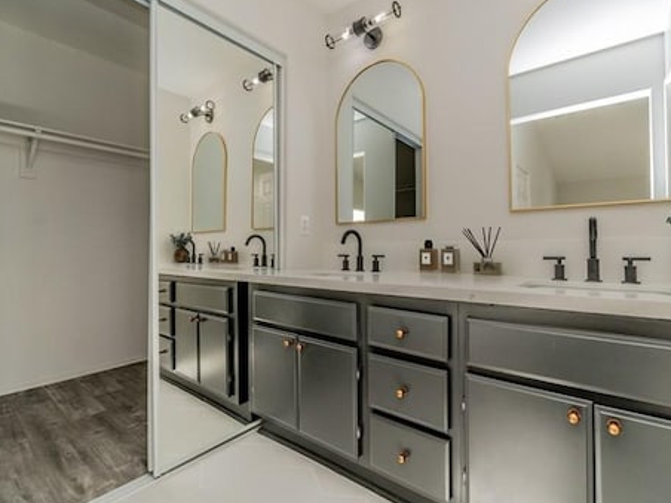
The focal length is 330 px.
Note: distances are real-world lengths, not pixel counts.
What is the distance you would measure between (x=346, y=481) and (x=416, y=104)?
204 cm

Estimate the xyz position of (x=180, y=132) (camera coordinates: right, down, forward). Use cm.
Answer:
(-79, -64, 184)

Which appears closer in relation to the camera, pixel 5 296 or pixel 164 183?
pixel 164 183

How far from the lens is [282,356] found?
5.83 ft

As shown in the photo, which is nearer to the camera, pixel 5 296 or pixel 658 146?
pixel 658 146

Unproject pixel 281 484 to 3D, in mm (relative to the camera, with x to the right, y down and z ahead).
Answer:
(-221, 1040, 1598)

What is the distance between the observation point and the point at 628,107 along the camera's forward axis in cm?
126

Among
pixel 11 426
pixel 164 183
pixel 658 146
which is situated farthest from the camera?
pixel 11 426

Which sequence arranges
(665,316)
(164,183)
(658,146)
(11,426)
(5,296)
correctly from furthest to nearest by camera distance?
(5,296) → (11,426) → (164,183) → (658,146) → (665,316)

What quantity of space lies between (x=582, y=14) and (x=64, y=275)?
392cm

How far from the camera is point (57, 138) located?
278cm

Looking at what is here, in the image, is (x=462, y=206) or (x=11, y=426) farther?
(x=11, y=426)

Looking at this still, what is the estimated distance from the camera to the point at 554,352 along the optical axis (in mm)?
929

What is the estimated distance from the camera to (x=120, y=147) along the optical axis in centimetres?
309

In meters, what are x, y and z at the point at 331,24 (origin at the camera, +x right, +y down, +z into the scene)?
(-0.01, -1.72, 2.42)

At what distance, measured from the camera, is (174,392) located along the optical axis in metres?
1.85

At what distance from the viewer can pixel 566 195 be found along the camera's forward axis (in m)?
1.42

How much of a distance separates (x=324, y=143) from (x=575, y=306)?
204 cm

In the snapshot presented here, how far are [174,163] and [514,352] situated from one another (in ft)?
5.85

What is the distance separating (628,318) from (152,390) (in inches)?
76.5

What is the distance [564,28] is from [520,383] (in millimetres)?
1627

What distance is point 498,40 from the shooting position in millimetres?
1608

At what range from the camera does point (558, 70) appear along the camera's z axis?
1430 mm
